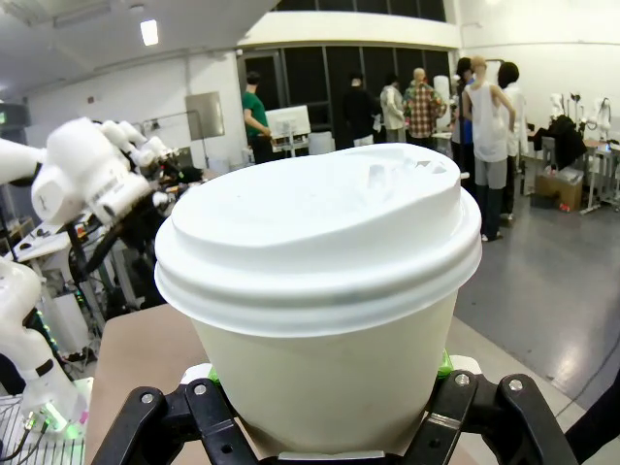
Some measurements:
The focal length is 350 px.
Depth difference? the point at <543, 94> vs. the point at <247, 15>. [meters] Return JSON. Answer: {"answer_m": 1.27}
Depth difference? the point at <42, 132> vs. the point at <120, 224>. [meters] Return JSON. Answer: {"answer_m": 3.70}
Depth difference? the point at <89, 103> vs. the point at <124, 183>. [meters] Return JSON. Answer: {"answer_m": 4.46}
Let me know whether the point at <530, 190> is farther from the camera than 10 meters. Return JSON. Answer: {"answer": false}
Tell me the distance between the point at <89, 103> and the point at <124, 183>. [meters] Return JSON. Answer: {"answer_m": 6.06}
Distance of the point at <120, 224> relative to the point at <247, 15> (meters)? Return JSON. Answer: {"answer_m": 4.49}
